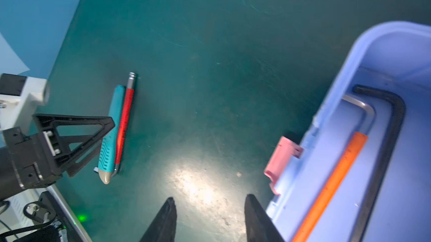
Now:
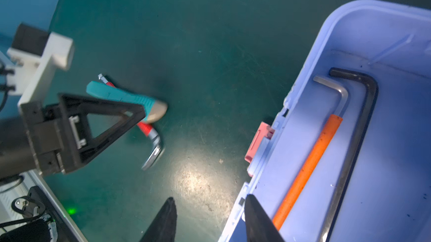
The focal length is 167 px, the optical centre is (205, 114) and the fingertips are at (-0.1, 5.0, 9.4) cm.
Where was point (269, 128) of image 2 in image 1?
[295, 146]
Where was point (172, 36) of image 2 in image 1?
[190, 48]
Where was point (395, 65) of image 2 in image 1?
[423, 85]
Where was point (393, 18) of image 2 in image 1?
[428, 41]
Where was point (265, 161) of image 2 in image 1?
[294, 181]
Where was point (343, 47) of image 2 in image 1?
[370, 65]
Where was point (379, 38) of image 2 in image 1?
[410, 59]
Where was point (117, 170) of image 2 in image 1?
[130, 179]
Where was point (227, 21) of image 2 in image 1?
[247, 34]
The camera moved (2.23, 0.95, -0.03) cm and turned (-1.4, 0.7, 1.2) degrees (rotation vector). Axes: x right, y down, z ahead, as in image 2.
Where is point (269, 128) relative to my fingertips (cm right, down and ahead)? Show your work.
In image 1: (295, 146)
Lens distortion: small
Corrected for the turn = (295, 146) rotated by (1.4, -0.7, -1.2) degrees = (293, 140)
Disparity in x = 293 - 269 = 24 px
Pixels from centre = 293 - 205 = 88 px
Depth = (focal length * move right - pixels from centre * move ahead) / disparity = (167 * 2.23 - 88 * (-0.03)) / 24 = (372.41 - (-2.64)) / 24 = 375.05 / 24 = 15.6 cm
Right of the camera = (x - centre x) * depth / focal length = (269 - 205) * 15.6 / 167 = 6.0 cm
Down from the camera = (y - centre y) * depth / focal length = (128 - 114) * 15.6 / 167 = 1.3 cm
Offset = (right, down, depth) - fingertips = (6.0, 1.3, 15.6) - (-0.1, 5.0, 9.4) = (6.1, -3.7, 6.2) cm
Between the fingers? no
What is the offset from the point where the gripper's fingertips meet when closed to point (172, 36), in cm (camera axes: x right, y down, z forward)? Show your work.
In image 1: (190, 48)
Lens distortion: small
Corrected for the turn = (190, 48) rotated by (1.4, -0.7, -1.2) degrees = (186, 44)
Disparity in x = 186 - 172 = 14 px
Pixels from centre = 186 - 205 = -19 px
Depth = (focal length * move right - pixels from centre * move ahead) / disparity = (167 * 2.23 - (-19) * (-0.03)) / 14 = (372.41 - 0.57) / 14 = 371.84 / 14 = 26.6 cm
Right of the camera ~ -5.3 cm
Down from the camera ~ -11.5 cm
Offset = (right, down, depth) - fingertips = (-5.3, -11.5, 26.6) - (-0.1, 5.0, 9.4) = (-5.2, -16.5, 17.2) cm
Between the fingers? no
